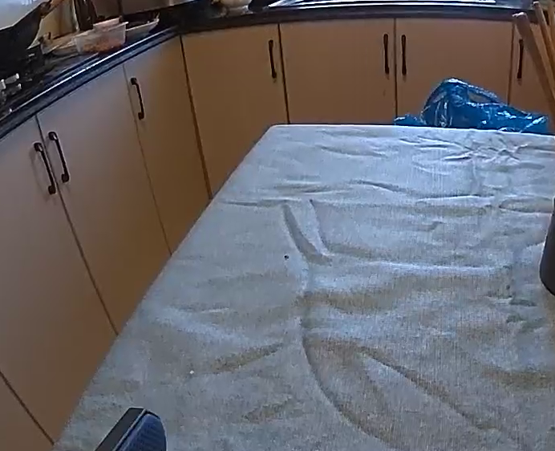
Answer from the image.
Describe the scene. A table covered with a wrinkled, pale cloth stands in a kitchen. Light wooden-toned cabinets with dark handles run along the left and back, topped by a dark counter. A blue plastic bag sits beyond the table's far edge, and part of a dark object shows at the bottom left.
Camera-to-point at 304,286 range (inches)? Leave out the unit. 16
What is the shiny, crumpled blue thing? It looks like a plastic bag.
Find how much deeper the point at 210,22 is than the point near 380,378 in this image. Report lengths in inches. Leave out the unit. 50
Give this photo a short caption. Cloth-covered table in a kitchen
